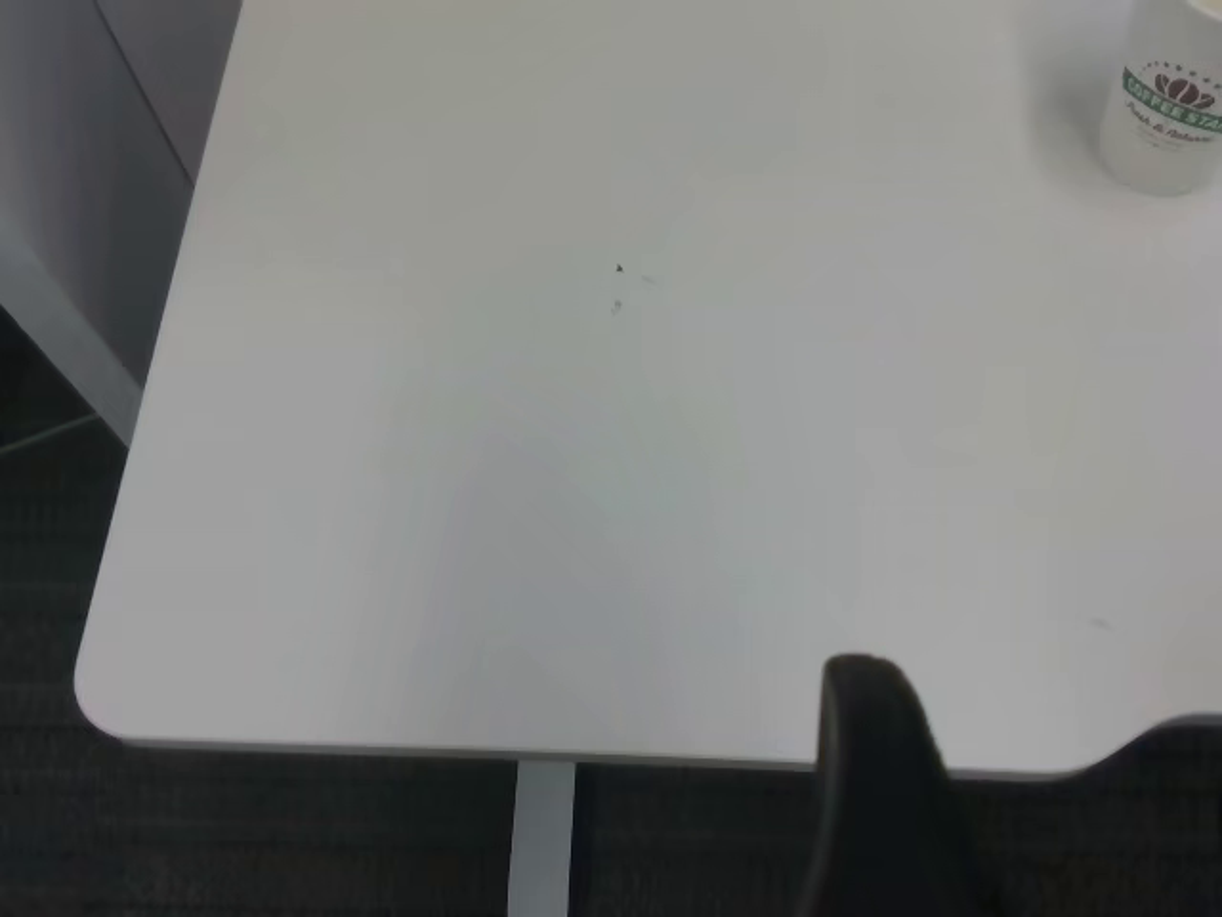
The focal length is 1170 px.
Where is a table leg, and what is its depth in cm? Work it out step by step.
Position in the image: (545, 782)
Endpoints: (512, 838), (570, 841)
Size in pixels = √((570 - 512)² + (841 - 838)²) = 58 px
Actual size ≈ 6.3 cm
Depth = focal length · actual size / size in pixels = 1170 · 6.3 / 58 = 127.1 cm
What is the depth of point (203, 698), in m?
0.486
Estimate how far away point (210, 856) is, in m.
1.307
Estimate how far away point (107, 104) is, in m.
0.849
